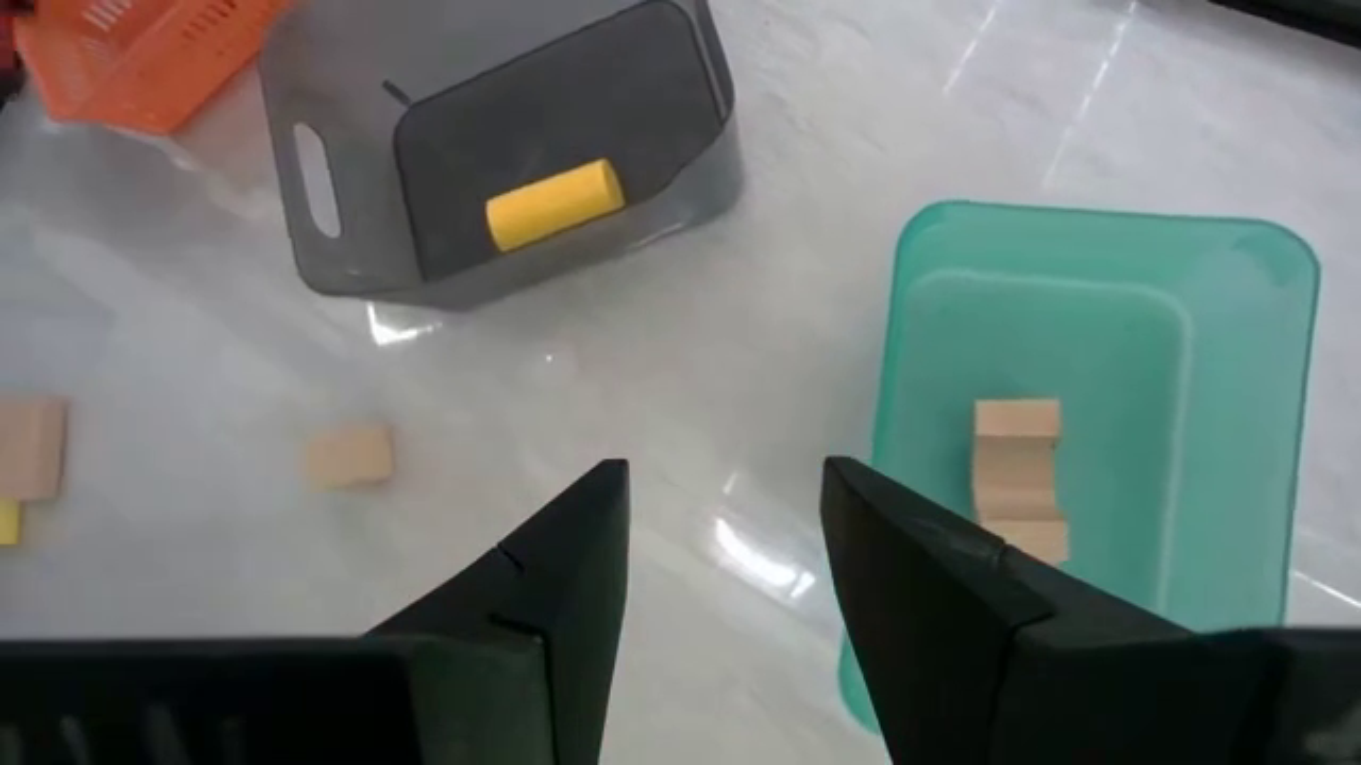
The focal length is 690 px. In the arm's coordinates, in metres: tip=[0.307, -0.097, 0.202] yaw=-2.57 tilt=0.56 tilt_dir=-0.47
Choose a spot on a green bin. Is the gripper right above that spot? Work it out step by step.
Green bin: pixel (1106, 479)
Spot straight below the gripper: (841, 474)
Offset right in the image ≈ 0.105 m
Offset up in the image ≈ -0.001 m
Image right, in the arm's axes = (cos(yaw), sin(yaw)) = (cos(-2.57), sin(-2.57)) = (-0.841, -0.541)
Image up, in the arm's axes = (-sin(yaw), cos(yaw)) = (0.541, -0.841)
Move = offset right × image right + offset up × image up = 0.105 × (-0.841, -0.541) + (-0.001) × (0.541, -0.841) = (-0.089, -0.056) m
New position = tip + move = (0.307, -0.097) + (-0.089, -0.056) = (0.218, -0.153) m
Distance to move = √((-0.089)² + (-0.056)²) = 0.105 m
Lined up (within 0.02 m)? 0.105 ≥ 0.02, so no
